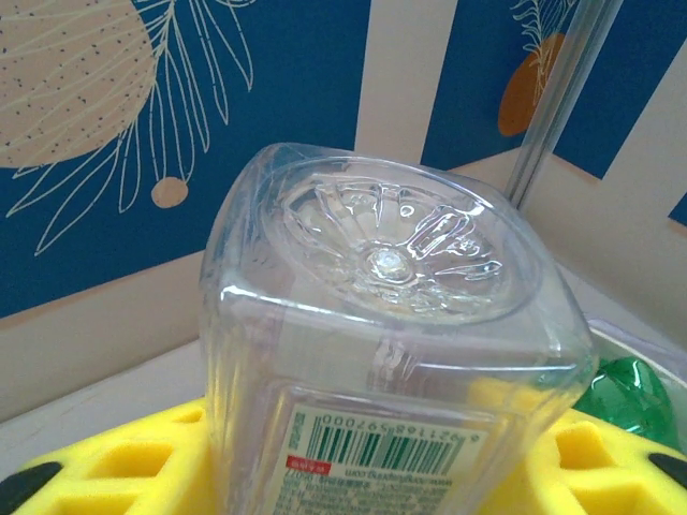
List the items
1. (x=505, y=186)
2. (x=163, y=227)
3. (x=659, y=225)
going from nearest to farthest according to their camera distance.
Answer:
(x=163, y=227) < (x=659, y=225) < (x=505, y=186)

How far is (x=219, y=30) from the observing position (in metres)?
0.357

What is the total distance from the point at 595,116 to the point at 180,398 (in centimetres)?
72.8

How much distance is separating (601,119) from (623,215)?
157mm

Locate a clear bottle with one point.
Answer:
(386, 323)

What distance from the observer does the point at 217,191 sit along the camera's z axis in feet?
1.492

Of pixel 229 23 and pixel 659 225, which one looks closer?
pixel 229 23

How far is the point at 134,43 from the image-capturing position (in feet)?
1.078

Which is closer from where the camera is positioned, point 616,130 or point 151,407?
point 151,407

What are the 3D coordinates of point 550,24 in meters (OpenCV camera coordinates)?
(0.292, -0.330, 0.591)

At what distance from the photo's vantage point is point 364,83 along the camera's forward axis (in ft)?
1.557

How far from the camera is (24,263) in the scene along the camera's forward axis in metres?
0.381

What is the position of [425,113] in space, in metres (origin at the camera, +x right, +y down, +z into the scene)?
(0.108, -0.190, 0.558)

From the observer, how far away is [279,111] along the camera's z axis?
437mm

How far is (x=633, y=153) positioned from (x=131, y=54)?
683 millimetres

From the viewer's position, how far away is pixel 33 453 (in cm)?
43.3

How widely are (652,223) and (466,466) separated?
2.470 ft

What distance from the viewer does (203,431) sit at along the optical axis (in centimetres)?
7.2
